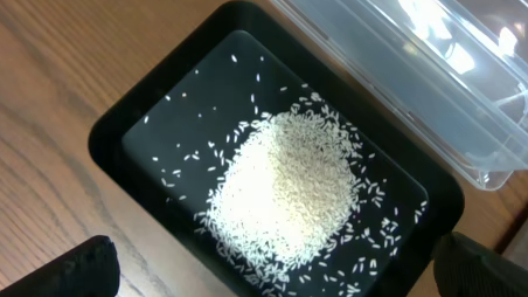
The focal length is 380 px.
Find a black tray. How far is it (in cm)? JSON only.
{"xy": [194, 119], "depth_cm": 34.1}
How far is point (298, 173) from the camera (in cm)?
34.1
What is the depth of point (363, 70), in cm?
36.5
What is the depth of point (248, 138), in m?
0.343
